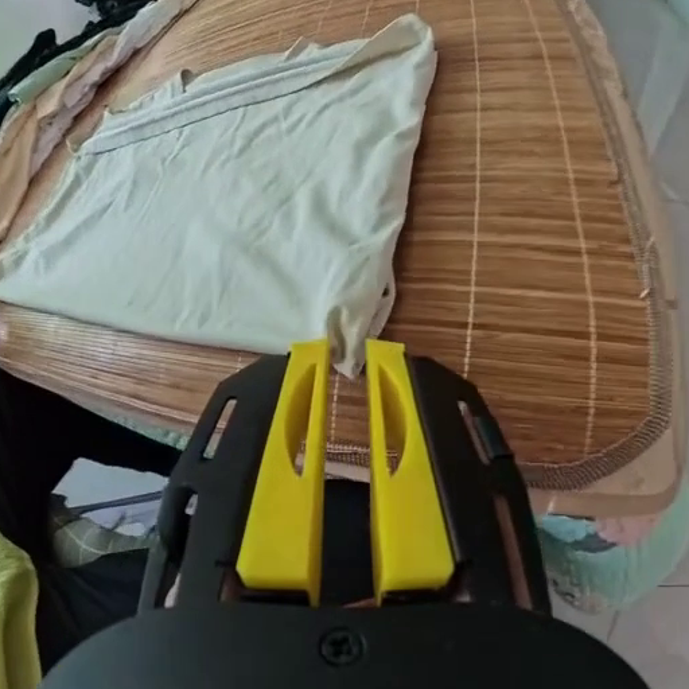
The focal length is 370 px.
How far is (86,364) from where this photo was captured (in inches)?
11.68

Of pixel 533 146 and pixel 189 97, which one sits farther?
pixel 189 97

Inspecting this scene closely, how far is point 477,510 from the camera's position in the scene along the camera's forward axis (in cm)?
6.7

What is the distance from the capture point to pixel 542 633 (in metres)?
0.042

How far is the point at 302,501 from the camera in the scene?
70 mm

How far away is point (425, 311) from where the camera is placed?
20.8cm

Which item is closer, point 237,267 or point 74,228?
point 237,267

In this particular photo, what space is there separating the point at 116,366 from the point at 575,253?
0.346 m

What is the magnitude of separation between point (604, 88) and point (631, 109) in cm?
4.1

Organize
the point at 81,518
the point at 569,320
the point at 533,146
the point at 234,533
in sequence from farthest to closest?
the point at 81,518, the point at 533,146, the point at 569,320, the point at 234,533

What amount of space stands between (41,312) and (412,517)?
1.554ft

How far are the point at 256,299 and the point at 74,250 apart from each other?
31.1cm

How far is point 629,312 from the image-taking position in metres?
0.171

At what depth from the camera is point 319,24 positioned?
40.4 centimetres

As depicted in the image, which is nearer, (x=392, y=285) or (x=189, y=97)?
(x=392, y=285)

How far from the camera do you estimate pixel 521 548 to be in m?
0.061

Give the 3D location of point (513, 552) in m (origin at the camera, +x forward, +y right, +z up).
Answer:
(0.061, 0.032, -0.039)

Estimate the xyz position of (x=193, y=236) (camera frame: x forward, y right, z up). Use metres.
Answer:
(0.304, -0.131, 0.095)

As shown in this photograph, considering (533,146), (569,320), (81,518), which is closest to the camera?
(569,320)

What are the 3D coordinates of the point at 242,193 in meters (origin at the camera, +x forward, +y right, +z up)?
(0.306, -0.088, 0.132)

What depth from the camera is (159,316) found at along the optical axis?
0.901ft

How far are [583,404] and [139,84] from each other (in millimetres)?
804

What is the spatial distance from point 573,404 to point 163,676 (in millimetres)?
195
